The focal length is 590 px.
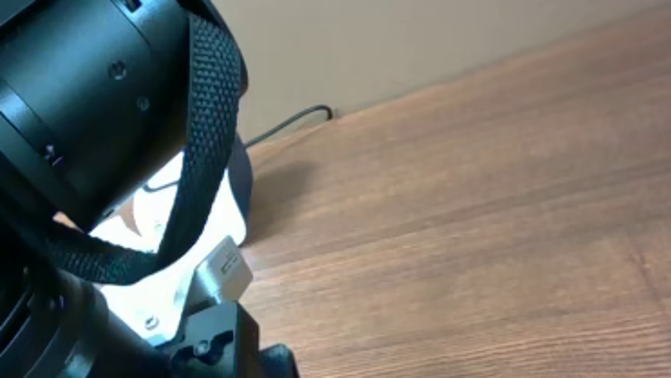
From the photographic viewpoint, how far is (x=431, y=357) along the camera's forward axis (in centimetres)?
31.5

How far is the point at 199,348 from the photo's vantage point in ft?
0.571

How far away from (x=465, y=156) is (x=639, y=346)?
0.709 ft

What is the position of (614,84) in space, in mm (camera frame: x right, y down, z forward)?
(212, -80, 473)

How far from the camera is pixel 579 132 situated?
0.437 metres

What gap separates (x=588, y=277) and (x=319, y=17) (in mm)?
365

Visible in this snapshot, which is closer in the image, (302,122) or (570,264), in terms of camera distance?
(570,264)

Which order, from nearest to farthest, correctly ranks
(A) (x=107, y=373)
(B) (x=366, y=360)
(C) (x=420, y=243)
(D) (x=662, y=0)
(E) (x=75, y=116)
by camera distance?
(E) (x=75, y=116)
(A) (x=107, y=373)
(B) (x=366, y=360)
(C) (x=420, y=243)
(D) (x=662, y=0)

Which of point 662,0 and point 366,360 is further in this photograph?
point 662,0

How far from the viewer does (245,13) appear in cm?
57.7

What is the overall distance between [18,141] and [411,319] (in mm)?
267

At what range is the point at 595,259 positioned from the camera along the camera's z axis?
33.1 cm

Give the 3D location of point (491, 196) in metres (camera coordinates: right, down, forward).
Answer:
(0.105, 0.005, 0.413)

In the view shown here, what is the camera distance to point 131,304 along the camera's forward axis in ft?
0.715

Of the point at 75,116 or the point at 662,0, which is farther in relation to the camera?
the point at 662,0

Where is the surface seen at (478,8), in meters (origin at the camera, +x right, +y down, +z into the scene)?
(0.132, -0.169, 0.567)

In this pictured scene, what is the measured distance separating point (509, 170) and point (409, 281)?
12.0 cm

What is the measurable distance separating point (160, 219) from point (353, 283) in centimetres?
17.4

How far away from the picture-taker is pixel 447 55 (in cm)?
59.3

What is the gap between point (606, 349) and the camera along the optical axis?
282 millimetres

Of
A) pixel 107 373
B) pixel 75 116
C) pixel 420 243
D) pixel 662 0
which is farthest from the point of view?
pixel 662 0

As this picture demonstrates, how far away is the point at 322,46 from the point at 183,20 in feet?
1.566

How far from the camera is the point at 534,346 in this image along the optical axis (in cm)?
29.8
